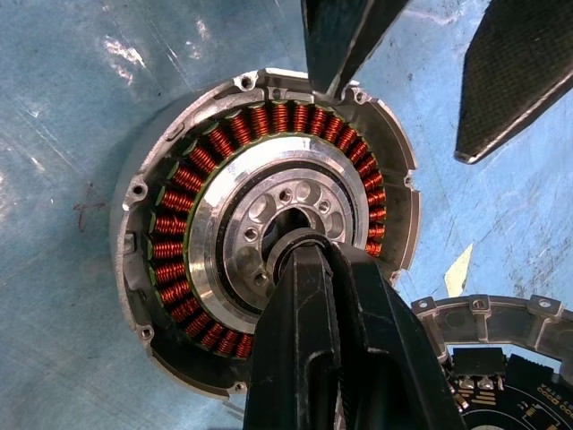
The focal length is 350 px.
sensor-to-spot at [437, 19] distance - 150 mm
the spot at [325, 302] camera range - 70 mm
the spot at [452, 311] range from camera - 113 mm
